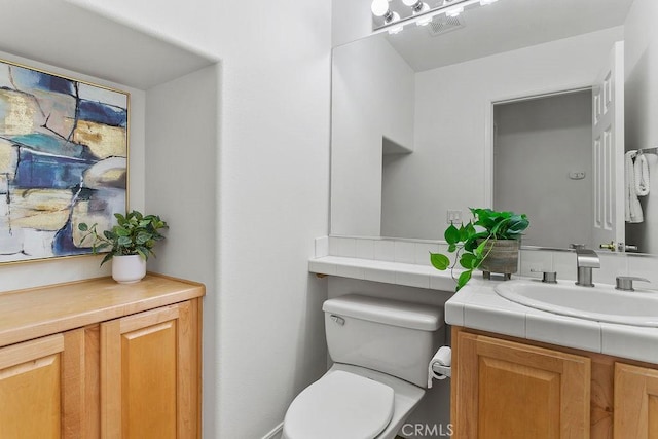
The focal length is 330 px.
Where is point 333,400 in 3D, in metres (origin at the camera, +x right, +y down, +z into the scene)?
(0.02, 0.69, 1.26)

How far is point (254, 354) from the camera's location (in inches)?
55.2

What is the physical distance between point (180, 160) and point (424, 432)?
168 centimetres

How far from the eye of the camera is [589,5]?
1302 millimetres

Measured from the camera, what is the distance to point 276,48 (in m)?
1.49

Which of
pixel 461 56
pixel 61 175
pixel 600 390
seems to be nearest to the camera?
pixel 600 390

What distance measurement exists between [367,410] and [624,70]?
1569 millimetres

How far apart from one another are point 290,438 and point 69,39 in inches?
57.8

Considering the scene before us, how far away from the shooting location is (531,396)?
0.84 meters

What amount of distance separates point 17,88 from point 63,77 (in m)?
0.15

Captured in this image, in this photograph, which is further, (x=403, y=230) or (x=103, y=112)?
(x=403, y=230)

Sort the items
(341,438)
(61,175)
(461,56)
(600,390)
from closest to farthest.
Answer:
(600,390), (341,438), (61,175), (461,56)

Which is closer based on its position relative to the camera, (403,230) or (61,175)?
(61,175)

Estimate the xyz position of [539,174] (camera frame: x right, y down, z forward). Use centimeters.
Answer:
(89, -19, 140)

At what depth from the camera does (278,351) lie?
60.1 inches

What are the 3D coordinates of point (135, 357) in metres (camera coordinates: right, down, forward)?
(-0.65, 0.46, 1.11)

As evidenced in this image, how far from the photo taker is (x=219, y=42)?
48.9 inches

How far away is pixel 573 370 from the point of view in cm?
80

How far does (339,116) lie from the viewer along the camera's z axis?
186cm

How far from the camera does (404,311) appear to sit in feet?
4.71

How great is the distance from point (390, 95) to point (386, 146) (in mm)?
277

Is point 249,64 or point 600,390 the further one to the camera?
point 249,64

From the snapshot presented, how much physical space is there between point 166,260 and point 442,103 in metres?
1.50
